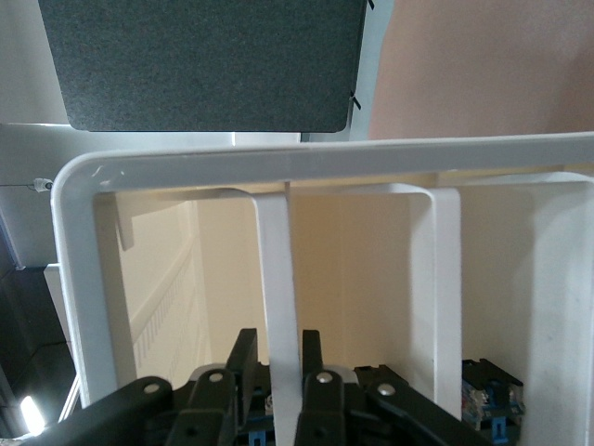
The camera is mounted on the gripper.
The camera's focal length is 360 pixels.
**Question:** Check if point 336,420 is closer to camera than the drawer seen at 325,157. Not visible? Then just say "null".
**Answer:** yes

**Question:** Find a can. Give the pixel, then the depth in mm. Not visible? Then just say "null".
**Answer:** null

